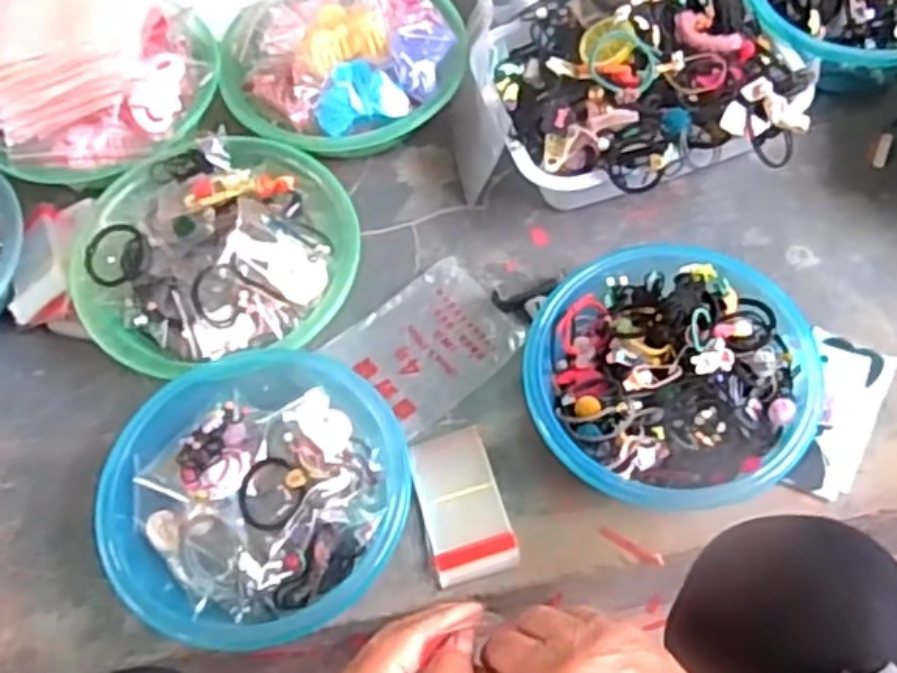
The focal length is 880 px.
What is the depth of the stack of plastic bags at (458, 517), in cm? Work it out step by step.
Edges: (435, 437), (482, 577)
True size ≈ 11.9 cm
Size in the image = √((482 - 435)² + (577 - 437)²) = 148 px
Distance from the camera = focal length × true size / size in the image = 880 × 11.9 / 148 = 70.8 cm
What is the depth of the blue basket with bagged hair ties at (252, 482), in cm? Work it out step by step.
Edges: (93, 498), (413, 496)
True size ≈ 24.8 cm
Size in the image = √((413 - 93)² + (498 - 496)²) = 320 px
Distance from the camera = focal length × true size / size in the image = 880 × 24.8 / 320 = 68.2 cm
